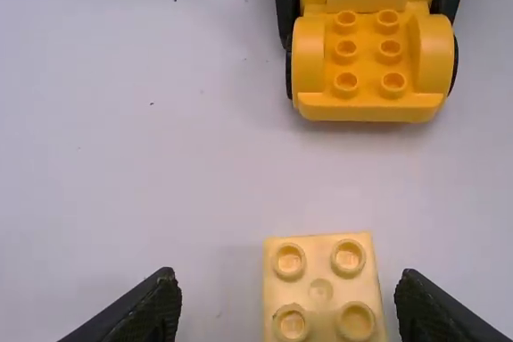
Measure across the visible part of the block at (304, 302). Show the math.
True size ~ 3.1 cm
Opposite edges: (263, 303), (381, 301)
Size in pixels = sqrt((381 - 263)**2 + (303 - 301)**2) = 118 px
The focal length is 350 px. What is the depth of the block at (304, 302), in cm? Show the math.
Distance from the camera = focal length * true size / size in pixels = 350 * 3.1 / 118 = 9.2 cm
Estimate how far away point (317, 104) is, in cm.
12.6
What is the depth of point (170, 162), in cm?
14.2
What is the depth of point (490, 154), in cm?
13.3
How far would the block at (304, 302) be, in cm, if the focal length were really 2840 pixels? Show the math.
Distance from the camera = focal length * true size / size in pixels = 2840 * 3.1 / 118 = 74.6 cm
